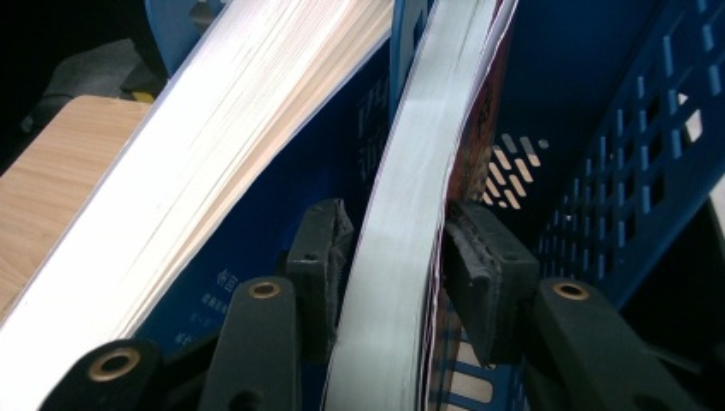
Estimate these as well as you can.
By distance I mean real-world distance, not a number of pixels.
What's the spatial distance between point column 662, row 250 and point column 238, row 149? Answer in a sentence. Answer: A straight line from point column 662, row 250 to point column 238, row 149 would be 12.7 centimetres long.
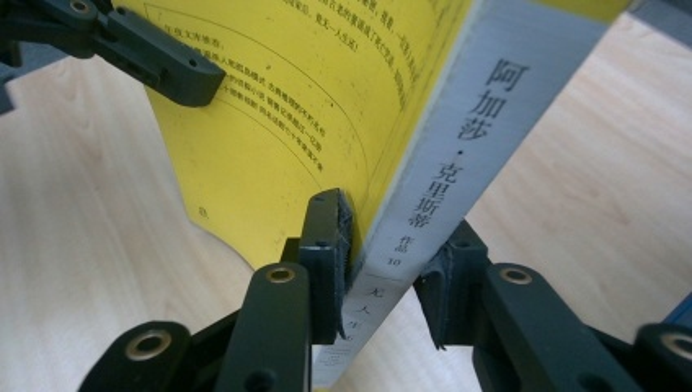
What's the spatial distance between point column 271, row 43 and point column 603, row 93? Answer in a sentence. Answer: A straight line from point column 271, row 43 to point column 603, row 93 would be 29.7 centimetres long.
